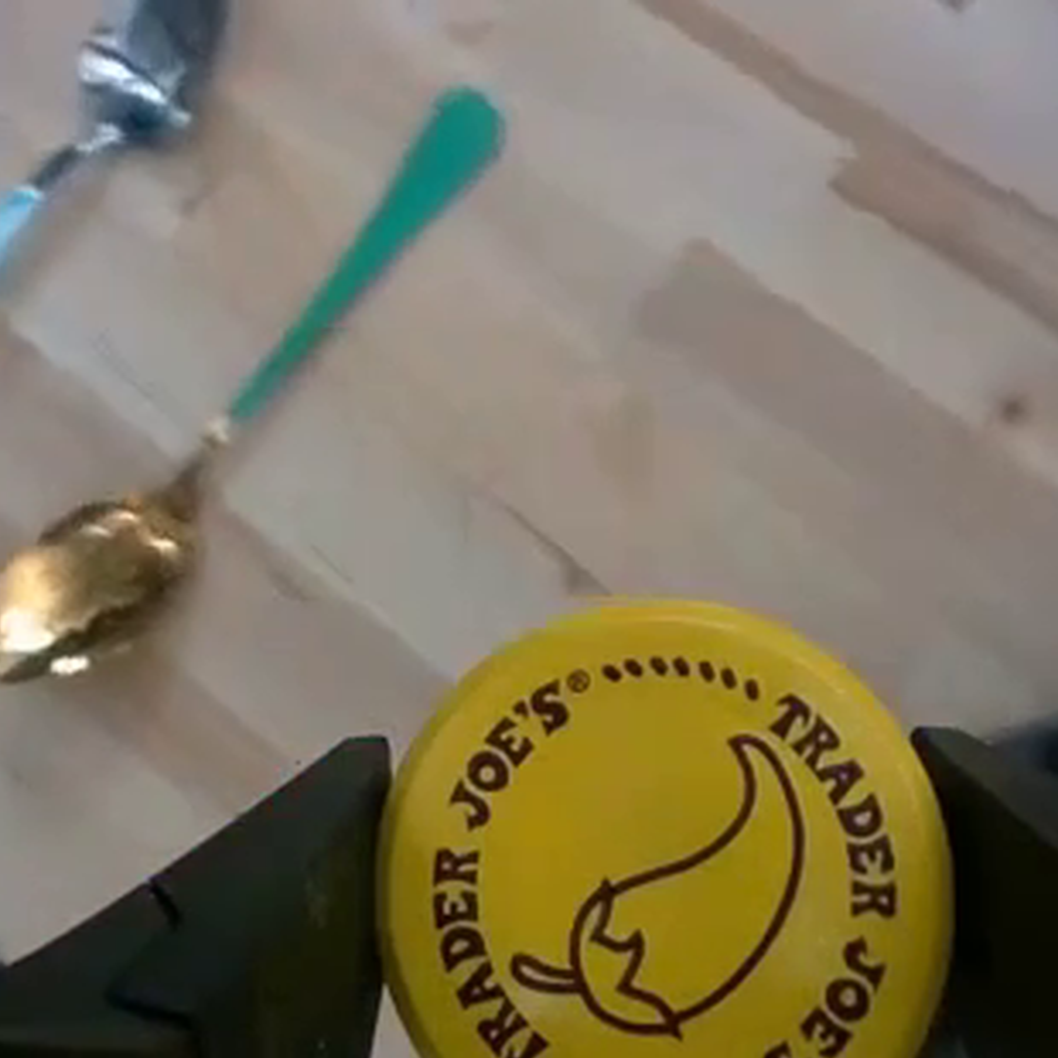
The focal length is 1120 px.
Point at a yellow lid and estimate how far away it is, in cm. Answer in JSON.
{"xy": [667, 885], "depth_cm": 9.1}
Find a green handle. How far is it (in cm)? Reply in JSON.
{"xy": [455, 148], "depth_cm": 30.5}
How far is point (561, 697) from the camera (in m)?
0.095
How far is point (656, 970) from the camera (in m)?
0.089
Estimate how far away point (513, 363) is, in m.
0.301
